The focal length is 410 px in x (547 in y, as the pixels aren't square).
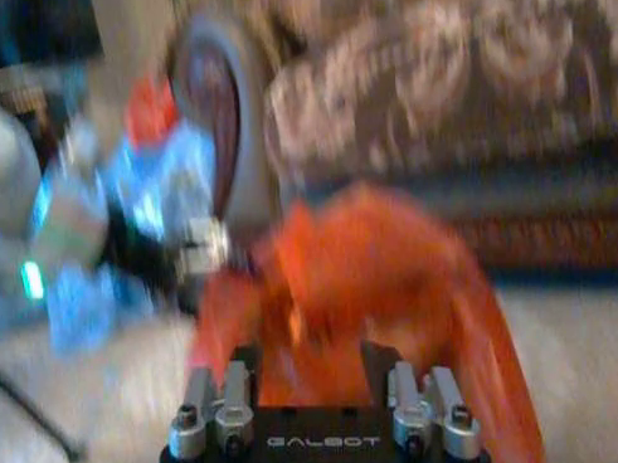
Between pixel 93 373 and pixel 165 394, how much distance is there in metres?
0.27

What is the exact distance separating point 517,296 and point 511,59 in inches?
15.22

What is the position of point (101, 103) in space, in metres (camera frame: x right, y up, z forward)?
(-1.199, 0.552, 2.290)

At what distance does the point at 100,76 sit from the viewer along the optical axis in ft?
7.50

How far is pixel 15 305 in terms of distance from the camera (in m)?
1.34

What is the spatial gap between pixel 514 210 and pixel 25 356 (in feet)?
4.27

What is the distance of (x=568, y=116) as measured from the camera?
0.67 meters

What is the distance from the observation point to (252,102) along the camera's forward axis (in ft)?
3.37

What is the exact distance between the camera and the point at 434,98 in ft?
2.50

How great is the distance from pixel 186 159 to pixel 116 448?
0.73 metres

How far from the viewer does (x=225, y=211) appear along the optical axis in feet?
3.78

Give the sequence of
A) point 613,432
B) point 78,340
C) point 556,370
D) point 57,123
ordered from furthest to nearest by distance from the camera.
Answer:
1. point 57,123
2. point 78,340
3. point 556,370
4. point 613,432

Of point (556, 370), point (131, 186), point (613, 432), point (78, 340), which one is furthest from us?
point (131, 186)

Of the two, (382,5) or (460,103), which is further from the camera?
(382,5)

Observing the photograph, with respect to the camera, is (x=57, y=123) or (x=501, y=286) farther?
(x=57, y=123)

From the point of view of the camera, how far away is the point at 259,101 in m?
1.02

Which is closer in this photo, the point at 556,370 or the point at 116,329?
the point at 556,370

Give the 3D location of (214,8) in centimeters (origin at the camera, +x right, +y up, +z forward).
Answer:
(-24.2, 42.6, 102.5)

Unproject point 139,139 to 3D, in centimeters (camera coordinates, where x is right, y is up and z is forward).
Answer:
(-63.8, 26.0, 149.9)

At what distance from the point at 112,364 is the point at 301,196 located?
0.57 metres

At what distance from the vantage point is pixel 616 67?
2.078ft

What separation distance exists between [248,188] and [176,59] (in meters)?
0.32

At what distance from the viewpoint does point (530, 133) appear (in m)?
0.70
